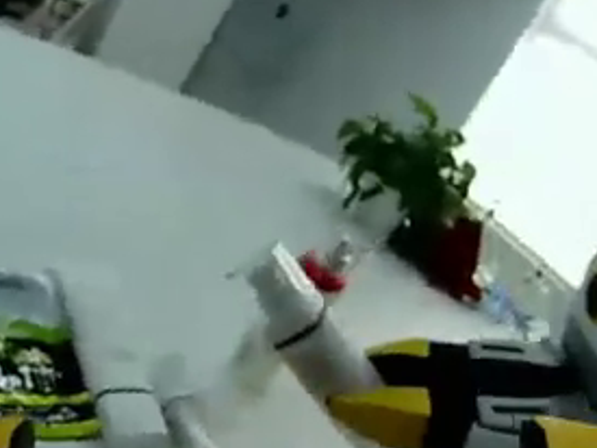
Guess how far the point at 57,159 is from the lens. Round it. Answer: Estimated at 52 centimetres.
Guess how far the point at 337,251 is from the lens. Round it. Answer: Estimated at 36 centimetres.
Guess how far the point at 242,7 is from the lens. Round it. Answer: Estimated at 373 centimetres.
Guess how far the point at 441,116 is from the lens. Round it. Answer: Estimated at 265 centimetres.
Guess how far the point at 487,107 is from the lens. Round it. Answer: Estimated at 254 centimetres.
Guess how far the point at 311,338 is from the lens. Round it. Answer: Estimated at 20 centimetres.
